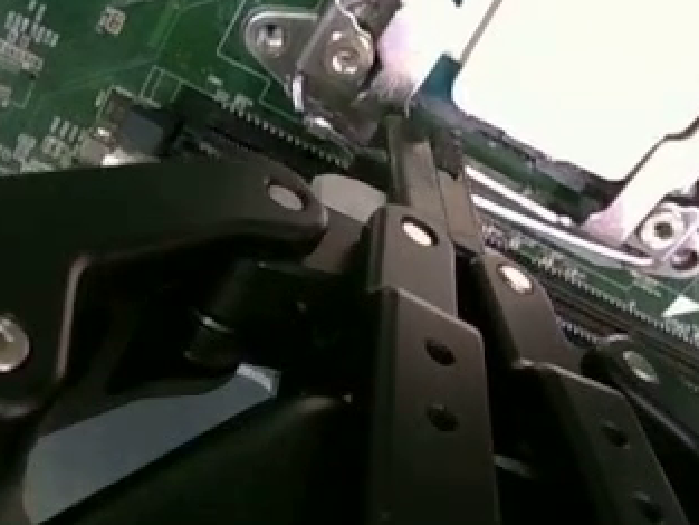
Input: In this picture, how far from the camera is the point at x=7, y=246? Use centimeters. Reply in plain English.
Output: In this image, the depth of the point at x=7, y=246 is roughly 8.1 centimeters.
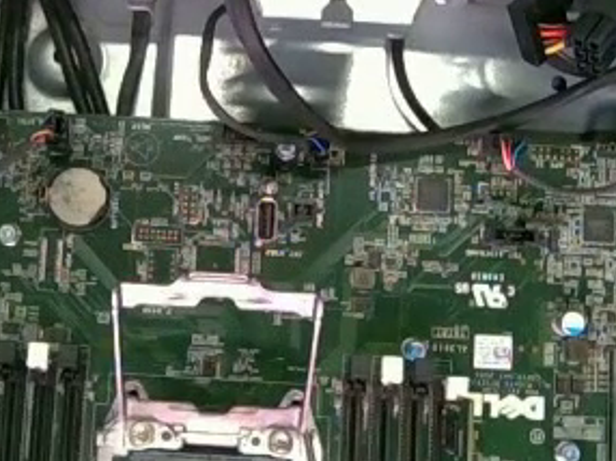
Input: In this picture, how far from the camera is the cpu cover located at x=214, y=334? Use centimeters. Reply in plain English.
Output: In this image, the depth of the cpu cover located at x=214, y=334 is roughly 29.1 centimeters.
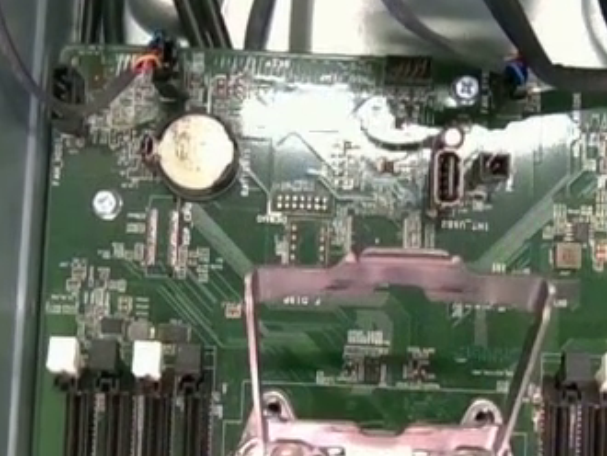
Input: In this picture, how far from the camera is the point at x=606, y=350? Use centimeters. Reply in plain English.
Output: In this image, the depth of the point at x=606, y=350 is roughly 18.7 centimeters.
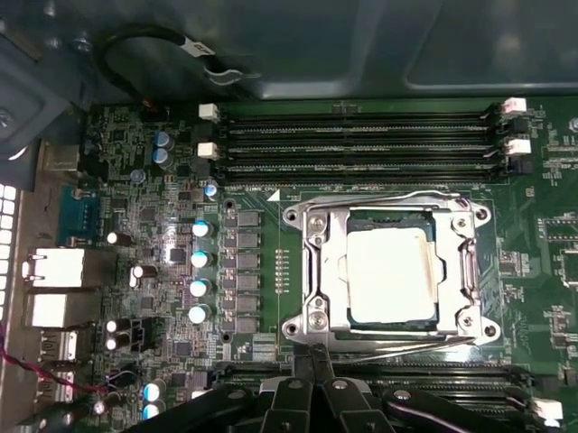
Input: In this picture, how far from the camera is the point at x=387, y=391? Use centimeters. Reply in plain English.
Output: In this image, the depth of the point at x=387, y=391 is roughly 10.9 centimeters.
